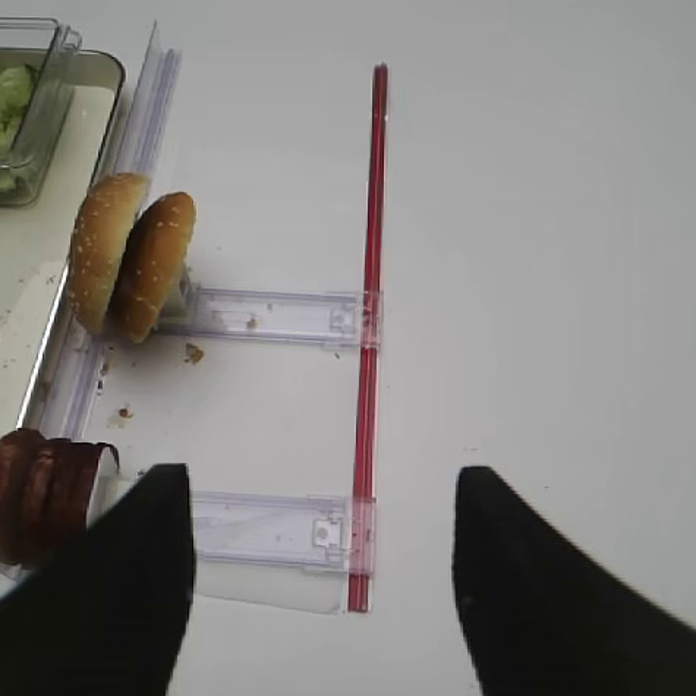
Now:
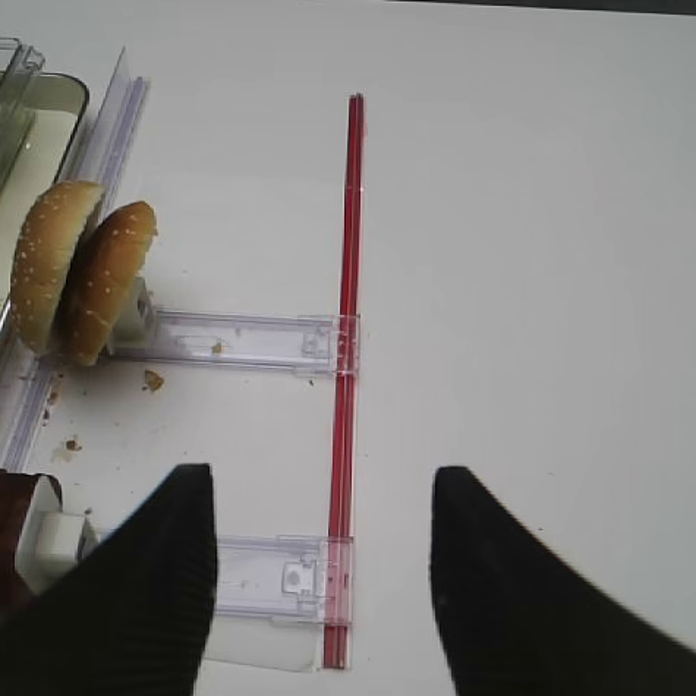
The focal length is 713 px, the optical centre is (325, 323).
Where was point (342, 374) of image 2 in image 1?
[365, 347]
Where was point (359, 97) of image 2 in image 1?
[384, 68]
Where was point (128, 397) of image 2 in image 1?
[172, 369]
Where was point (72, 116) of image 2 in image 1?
[110, 93]
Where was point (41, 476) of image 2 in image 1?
[104, 446]
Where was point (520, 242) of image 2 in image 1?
[537, 218]
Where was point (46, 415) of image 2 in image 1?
[100, 385]
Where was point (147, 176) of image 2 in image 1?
[182, 151]
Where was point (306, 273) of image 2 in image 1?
[333, 250]
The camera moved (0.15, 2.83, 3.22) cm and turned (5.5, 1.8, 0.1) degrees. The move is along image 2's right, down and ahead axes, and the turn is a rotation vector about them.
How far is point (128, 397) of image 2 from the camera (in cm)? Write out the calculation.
Match in image 1: (172, 369)
Lens distortion: small
With the camera's turn undone = (172, 369) rotated by (-5.5, -1.8, -0.1) degrees = (147, 439)
Parallax in y = 439 - 397 = 42 px
Pixels from centre = 439 - 323 = 116 px
Depth = (focal length * move down - pixels from centre * move ahead) / parallax = (713 * 2.83 - 116 * 3.22) / 42 = (2017.79 - 373.52) / 42 = 1644.27 / 42 = 39.1 cm
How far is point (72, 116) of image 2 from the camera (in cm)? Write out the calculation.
Match in image 1: (110, 93)
Lens distortion: small
With the camera's turn undone = (110, 93) rotated by (-5.5, -1.8, -0.1) degrees = (91, 165)
Parallax in y = 165 - 116 = 49 px
Pixels from centre = 165 - 323 = -158 px
Depth = (focal length * move down - pixels from centre * move ahead) / parallax = (713 * 2.83 - (-158) * 3.22) / 49 = (2017.79 - (-508.76)) / 49 = 2526.55 / 49 = 51.6 cm
